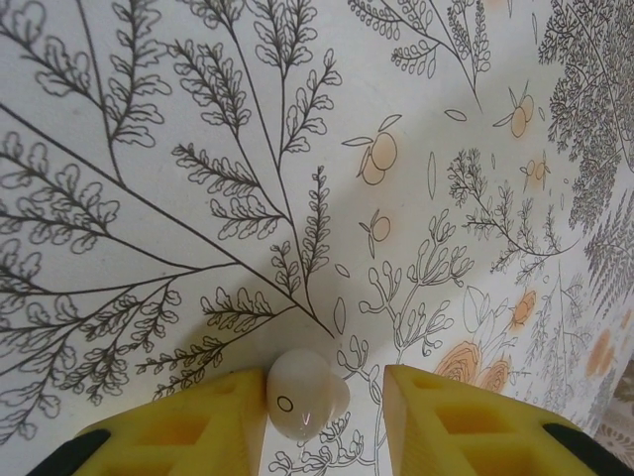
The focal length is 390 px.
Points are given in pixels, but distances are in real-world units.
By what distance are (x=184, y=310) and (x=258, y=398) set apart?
0.03 meters

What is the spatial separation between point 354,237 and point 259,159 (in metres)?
0.03

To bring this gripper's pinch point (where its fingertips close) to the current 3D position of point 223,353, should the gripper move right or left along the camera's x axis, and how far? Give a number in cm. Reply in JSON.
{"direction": "left", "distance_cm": 2.2}

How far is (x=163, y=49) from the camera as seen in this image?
2.40 inches

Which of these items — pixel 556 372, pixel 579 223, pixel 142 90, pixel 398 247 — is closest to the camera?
pixel 142 90

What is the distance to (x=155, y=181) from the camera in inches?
2.58

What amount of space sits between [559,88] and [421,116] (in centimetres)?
8.0

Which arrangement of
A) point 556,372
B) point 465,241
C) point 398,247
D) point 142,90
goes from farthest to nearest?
point 556,372 → point 465,241 → point 398,247 → point 142,90

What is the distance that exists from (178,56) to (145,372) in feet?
0.19

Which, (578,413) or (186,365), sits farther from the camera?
(578,413)

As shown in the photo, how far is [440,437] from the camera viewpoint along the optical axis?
60mm

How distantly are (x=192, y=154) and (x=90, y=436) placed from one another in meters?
0.05

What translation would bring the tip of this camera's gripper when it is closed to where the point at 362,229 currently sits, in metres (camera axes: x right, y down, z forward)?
(0.010, -0.038, 0.006)

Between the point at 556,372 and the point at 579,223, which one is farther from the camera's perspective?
the point at 556,372

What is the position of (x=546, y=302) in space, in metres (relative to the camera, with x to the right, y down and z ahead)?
(0.116, 0.033, 0.197)

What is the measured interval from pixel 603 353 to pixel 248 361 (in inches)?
13.28

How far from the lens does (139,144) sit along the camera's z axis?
0.06 metres

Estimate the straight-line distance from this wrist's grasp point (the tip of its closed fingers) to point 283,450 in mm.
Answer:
27

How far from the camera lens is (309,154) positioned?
8.3cm

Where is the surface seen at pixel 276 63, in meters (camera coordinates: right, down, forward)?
(-0.008, -0.033, 0.073)

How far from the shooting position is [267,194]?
0.08m

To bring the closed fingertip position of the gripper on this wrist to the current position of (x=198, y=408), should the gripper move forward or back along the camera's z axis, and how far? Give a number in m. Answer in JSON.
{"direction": "back", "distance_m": 0.022}

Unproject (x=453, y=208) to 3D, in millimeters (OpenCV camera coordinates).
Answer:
(42, -9, 122)

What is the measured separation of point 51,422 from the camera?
0.216 ft

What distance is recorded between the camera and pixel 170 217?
0.226 feet

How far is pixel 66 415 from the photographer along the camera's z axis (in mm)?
67

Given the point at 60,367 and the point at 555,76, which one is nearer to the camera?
the point at 60,367
